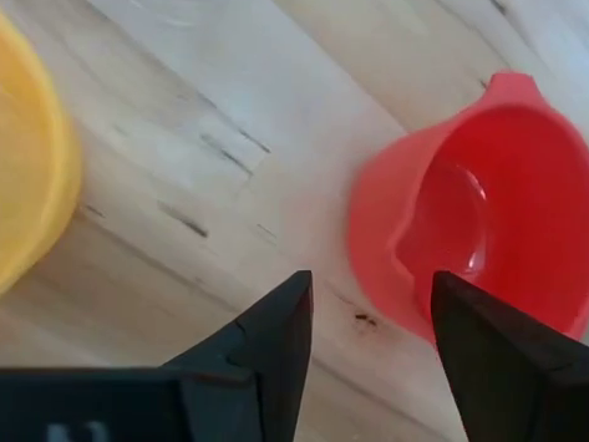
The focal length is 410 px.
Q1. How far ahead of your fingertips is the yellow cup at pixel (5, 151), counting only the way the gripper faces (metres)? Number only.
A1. 0.017

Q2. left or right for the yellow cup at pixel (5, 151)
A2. left

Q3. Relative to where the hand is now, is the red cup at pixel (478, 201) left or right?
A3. right

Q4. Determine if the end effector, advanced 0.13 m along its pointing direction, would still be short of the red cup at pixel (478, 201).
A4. Nope

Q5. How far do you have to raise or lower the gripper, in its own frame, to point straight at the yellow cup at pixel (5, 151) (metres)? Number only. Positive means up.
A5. 0.034

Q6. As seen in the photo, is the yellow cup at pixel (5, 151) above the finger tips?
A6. Yep

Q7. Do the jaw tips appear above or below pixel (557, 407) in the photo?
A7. Above

